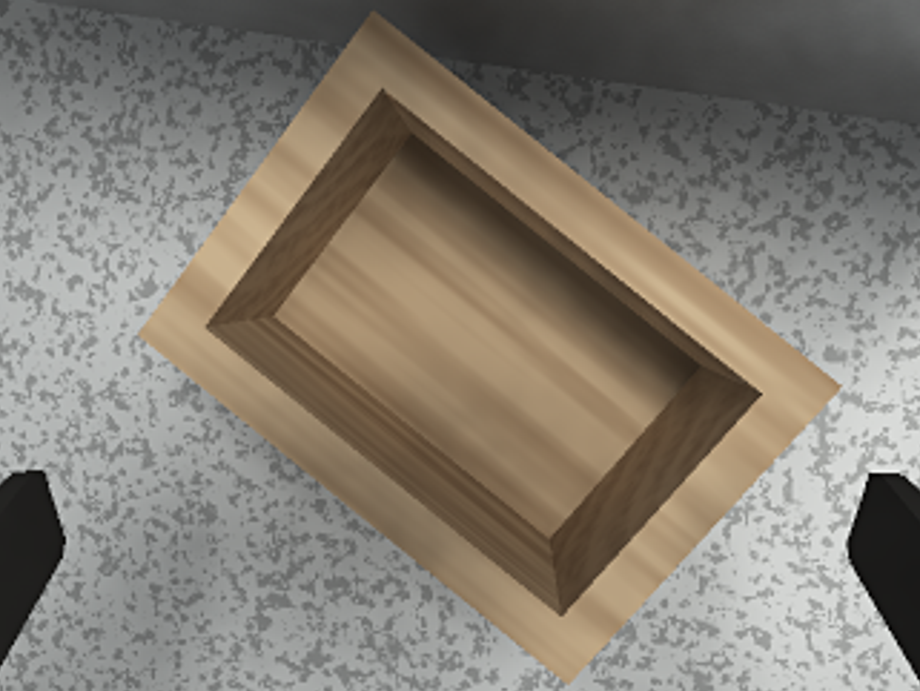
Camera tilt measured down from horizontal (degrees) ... 84
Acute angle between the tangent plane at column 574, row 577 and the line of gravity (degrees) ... 1
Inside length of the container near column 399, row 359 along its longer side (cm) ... 8.1
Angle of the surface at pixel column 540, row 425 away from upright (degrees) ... 90
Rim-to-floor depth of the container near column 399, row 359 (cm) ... 4.2
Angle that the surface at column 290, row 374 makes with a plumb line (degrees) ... 0
